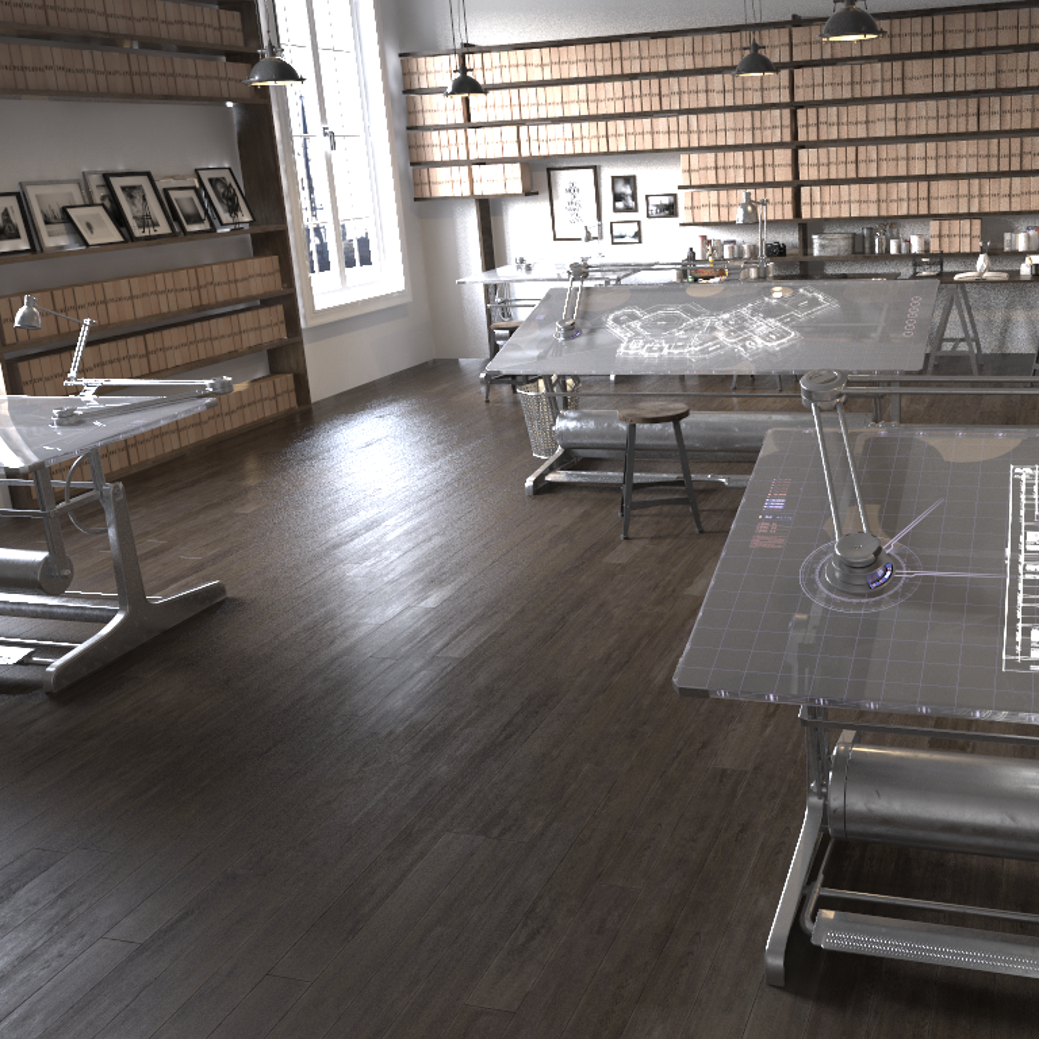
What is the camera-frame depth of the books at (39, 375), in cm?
625.8
